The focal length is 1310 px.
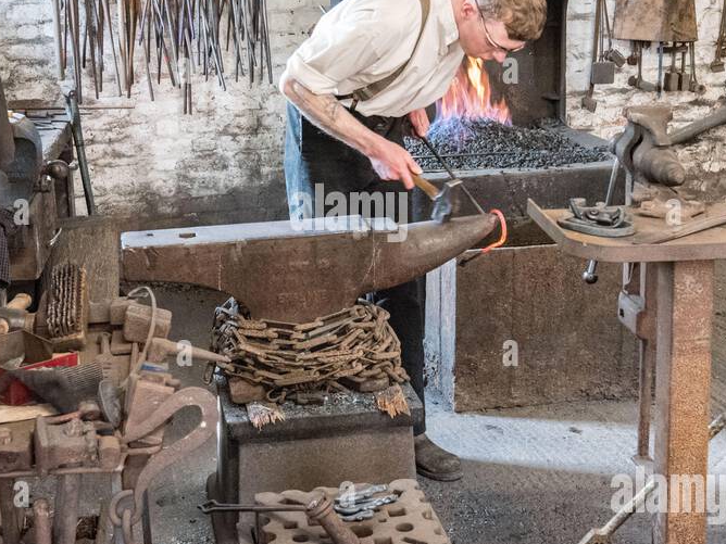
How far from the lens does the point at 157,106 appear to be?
6.25 m

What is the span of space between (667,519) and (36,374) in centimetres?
147

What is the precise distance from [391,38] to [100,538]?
1596 mm

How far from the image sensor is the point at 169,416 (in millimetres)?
2344

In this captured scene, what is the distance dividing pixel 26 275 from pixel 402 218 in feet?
4.74

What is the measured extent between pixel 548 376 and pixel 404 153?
1417 millimetres

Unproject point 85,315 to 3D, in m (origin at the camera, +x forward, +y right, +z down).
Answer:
(2.79, -0.59, 0.09)

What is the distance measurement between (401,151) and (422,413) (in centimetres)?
78

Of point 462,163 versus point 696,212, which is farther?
point 462,163

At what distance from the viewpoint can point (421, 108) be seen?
4.10 metres

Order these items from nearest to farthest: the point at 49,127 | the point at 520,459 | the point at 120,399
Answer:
the point at 120,399, the point at 520,459, the point at 49,127

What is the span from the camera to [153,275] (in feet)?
11.2

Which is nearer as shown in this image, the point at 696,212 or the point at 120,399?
the point at 120,399

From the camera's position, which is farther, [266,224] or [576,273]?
[576,273]

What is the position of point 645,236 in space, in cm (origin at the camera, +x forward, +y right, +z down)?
(290, 62, -8)

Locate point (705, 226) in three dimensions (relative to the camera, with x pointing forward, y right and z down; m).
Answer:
(2.95, 0.77, -0.10)

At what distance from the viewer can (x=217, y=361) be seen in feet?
9.86

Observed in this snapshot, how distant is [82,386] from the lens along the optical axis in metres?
2.37

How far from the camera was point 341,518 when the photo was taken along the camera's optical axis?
115 inches

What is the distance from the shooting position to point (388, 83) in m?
3.86

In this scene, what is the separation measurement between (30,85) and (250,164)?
111 centimetres

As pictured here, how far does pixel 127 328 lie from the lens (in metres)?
2.78

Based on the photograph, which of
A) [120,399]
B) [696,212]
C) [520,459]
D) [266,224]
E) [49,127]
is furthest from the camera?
[49,127]
